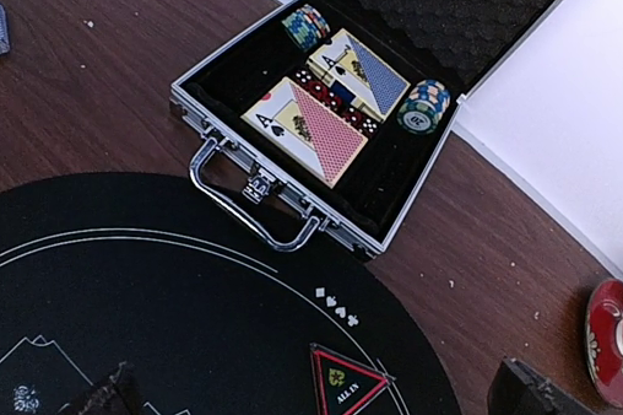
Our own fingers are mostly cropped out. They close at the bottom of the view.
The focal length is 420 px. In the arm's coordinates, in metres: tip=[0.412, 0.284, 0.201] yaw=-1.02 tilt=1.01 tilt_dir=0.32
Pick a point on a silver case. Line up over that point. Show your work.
Silver case: pixel (320, 217)
Going straight down, the gripper lands at: (225, 398)
Offset right in the picture ≈ 0.059 m
Offset up in the picture ≈ 0.129 m
Picture right, in the arm's axes = (cos(yaw), sin(yaw)) = (cos(-1.02), sin(-1.02)) = (0.523, -0.852)
Picture up, in the arm's axes = (-sin(yaw), cos(yaw)) = (0.852, 0.523)
Move = offset right × picture right + offset up × picture up = 0.059 × (0.523, -0.852) + 0.129 × (0.852, 0.523) = (0.141, 0.017) m
New position = tip + move = (0.412, 0.284) + (0.141, 0.017) = (0.553, 0.301) m
Length of the move = √(0.141² + 0.017²) = 0.142 m
Lined up already (within 0.02 m)? 0.142 ≥ 0.02, so no
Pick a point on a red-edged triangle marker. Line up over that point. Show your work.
Red-edged triangle marker: pixel (350, 384)
Going straight down, the gripper lands at: (225, 398)
Offset right in the picture ≈ 0.089 m
Offset up in the picture ≈ 0.011 m
Picture right, in the arm's axes = (cos(yaw), sin(yaw)) = (cos(-1.02), sin(-1.02)) = (0.523, -0.852)
Picture up, in the arm's axes = (-sin(yaw), cos(yaw)) = (0.852, 0.523)
Move = offset right × picture right + offset up × picture up = 0.089 × (0.523, -0.852) + 0.011 × (0.852, 0.523) = (0.056, -0.070) m
New position = tip + move = (0.412, 0.284) + (0.056, -0.070) = (0.468, 0.214) m
Length of the move = √(0.056² + (-0.070)²) = 0.090 m
Lined up already (within 0.02 m)? 0.090 ≥ 0.02, so no
